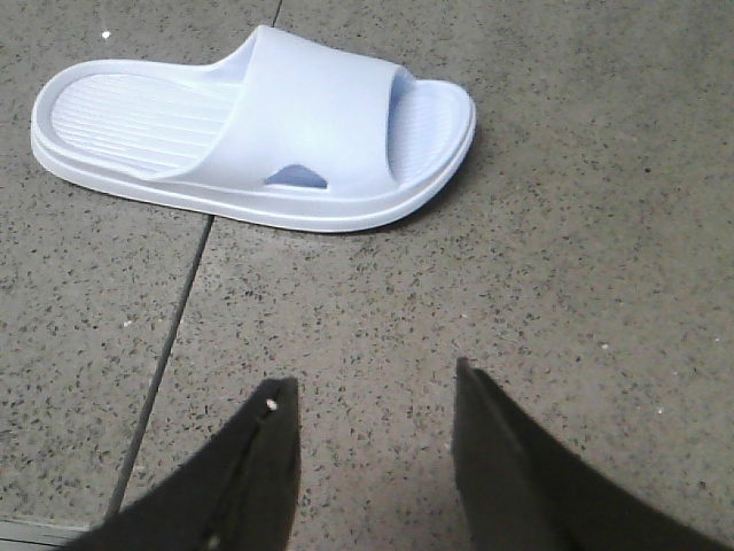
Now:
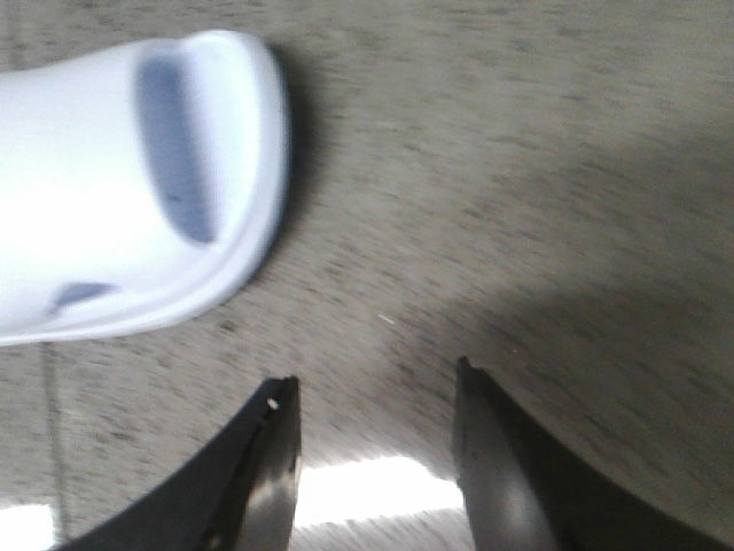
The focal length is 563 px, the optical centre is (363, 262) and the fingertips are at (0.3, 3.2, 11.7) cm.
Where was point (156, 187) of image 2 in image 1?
[385, 135]
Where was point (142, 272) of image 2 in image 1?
[349, 178]
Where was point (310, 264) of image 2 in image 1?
[442, 232]
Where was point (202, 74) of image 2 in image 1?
[421, 100]
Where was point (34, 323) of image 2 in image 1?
[244, 183]
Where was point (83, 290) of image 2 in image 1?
[299, 174]
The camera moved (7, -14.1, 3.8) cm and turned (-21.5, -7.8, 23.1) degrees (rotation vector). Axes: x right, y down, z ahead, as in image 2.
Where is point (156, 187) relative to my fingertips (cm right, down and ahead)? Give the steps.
Same point in image 1: (385, 135)
Lens distortion: small
With the camera's turn undone = (385, 135) rotated by (21.5, 7.8, -23.1) degrees = (362, -132)
Shift in y = -132 - 187 = -319 px
Pixels from centre = -132 - 262 = -394 px
Depth = (focal length * move down - pixels from centre * move ahead) / shift = (563 * (-14.1) - (-394) * 3.8) / (-319) = (-7938.3 - (-1497.2)) / (-319) = -6441.1 / (-319) = 20.2 cm
Right of the camera = (x - centre x) * depth / focal length = (156 - 363) * 20.2 / 563 = -7.4 cm
Down from the camera = (y - centre y) * depth / focal length = (187 - 262) * 20.2 / 563 = -2.7 cm
Offset = (right, down, depth) - fingertips = (-7.4, -2.7, 20.2) - (0.3, 3.2, 11.7) = (-7.7, -5.9, 8.5) cm
Is that point where the fingertips would close? no
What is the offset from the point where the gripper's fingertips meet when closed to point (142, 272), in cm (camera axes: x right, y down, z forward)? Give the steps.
Same point in image 1: (349, 178)
Lens distortion: small
With the camera's turn undone = (349, 178) rotated by (21.5, 7.8, -23.1) degrees = (345, -59)
Shift in y = -59 - 272 = -331 px
Pixels from centre = -59 - 262 = -321 px
Depth = (focal length * move down - pixels from centre * move ahead) / shift = (563 * (-14.1) - (-321) * 3.8) / (-331) = (-7938.3 - (-1219.8)) / (-331) = -6718.5 / (-331) = 20.3 cm
Right of the camera = (x - centre x) * depth / focal length = (142 - 363) * 20.3 / 563 = -8.0 cm
Down from the camera = (y - centre y) * depth / focal length = (272 - 262) * 20.3 / 563 = 0.4 cm
Offset = (right, down, depth) - fingertips = (-8.0, 0.4, 20.3) - (0.3, 3.2, 11.7) = (-8.3, -2.8, 8.6) cm
Is that point where the fingertips would close? no
